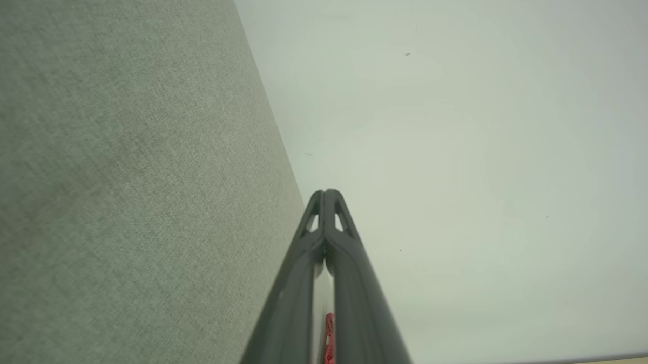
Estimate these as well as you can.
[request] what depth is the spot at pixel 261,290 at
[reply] 31.4 cm
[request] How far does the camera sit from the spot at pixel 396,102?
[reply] 57.8 cm
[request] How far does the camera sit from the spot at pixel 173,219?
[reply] 19.2 cm
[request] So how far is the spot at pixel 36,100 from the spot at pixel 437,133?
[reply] 59.7 cm
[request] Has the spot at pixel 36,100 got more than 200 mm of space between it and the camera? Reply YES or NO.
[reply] NO
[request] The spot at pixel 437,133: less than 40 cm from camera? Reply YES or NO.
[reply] NO
